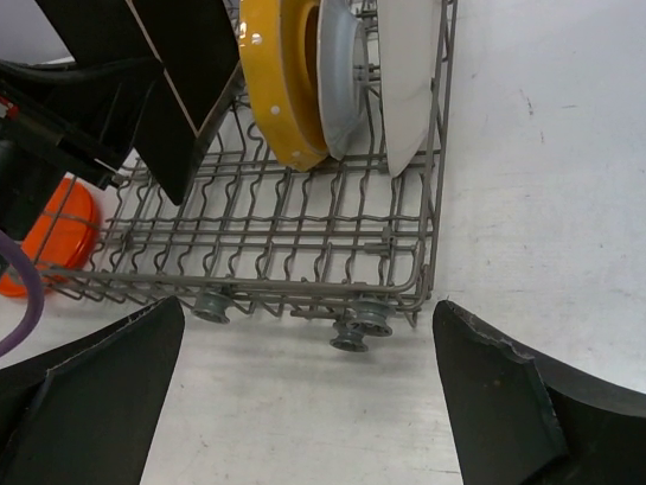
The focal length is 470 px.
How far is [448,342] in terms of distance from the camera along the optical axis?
13.1 centimetres

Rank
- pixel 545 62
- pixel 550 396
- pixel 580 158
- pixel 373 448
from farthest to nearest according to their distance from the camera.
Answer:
pixel 545 62 → pixel 580 158 → pixel 373 448 → pixel 550 396

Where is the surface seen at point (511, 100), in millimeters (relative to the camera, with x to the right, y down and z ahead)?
(176, -133, 434)

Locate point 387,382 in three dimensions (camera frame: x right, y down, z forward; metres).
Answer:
(0.049, 0.107, 0.351)

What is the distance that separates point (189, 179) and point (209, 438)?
22.3cm

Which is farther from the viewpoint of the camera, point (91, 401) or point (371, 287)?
point (371, 287)

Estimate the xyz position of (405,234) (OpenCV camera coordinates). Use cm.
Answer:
(7.1, -0.7, 39.6)

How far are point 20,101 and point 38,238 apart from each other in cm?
29.1

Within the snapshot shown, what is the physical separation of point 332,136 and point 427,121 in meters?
0.076

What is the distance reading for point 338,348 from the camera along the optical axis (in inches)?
13.97

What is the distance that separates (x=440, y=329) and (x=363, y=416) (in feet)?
0.752

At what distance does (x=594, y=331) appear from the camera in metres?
0.321

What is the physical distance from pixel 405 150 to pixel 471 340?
0.280 meters

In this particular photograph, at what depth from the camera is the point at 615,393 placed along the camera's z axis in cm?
7.6

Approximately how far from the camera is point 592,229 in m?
0.354

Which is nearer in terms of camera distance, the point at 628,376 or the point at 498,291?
the point at 628,376

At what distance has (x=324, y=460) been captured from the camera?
0.339 meters

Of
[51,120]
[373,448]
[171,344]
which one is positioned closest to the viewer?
[171,344]

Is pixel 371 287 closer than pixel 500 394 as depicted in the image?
No

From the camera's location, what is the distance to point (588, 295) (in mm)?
333

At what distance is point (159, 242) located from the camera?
0.485 m

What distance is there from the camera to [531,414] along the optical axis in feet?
0.257

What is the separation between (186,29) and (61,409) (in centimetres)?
35.3
